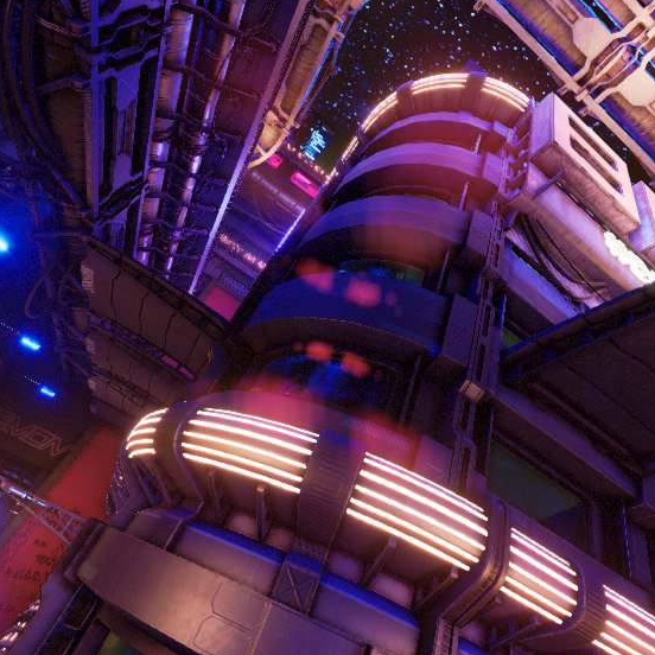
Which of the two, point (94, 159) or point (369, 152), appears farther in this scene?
point (369, 152)

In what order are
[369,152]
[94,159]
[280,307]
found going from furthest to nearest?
[369,152] > [94,159] > [280,307]

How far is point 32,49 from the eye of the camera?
786 cm

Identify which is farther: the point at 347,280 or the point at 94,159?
the point at 94,159

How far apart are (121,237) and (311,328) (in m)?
11.3

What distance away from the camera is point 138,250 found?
16.2 meters

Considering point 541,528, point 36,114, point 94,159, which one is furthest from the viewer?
point 94,159

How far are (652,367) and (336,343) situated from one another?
5.28 m

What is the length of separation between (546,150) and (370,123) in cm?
740

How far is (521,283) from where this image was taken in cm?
884

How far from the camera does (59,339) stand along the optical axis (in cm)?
1993

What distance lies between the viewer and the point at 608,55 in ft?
38.1

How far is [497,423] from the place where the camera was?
7075 millimetres

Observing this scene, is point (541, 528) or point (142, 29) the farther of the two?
point (142, 29)

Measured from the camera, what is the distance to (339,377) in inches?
267

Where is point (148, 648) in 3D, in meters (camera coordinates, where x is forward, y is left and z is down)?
(4.51, 2.08, 3.75)

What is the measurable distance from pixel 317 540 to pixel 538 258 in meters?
7.64

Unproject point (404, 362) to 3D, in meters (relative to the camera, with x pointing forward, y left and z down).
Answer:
(6.72, -1.38, 0.63)

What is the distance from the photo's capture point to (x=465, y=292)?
26.2 feet

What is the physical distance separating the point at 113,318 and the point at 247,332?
6.60 m

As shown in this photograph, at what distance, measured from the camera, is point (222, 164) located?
13.7 meters

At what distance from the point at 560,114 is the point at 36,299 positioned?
3266cm

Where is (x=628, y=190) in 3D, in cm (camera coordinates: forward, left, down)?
(1031, -839, -381)
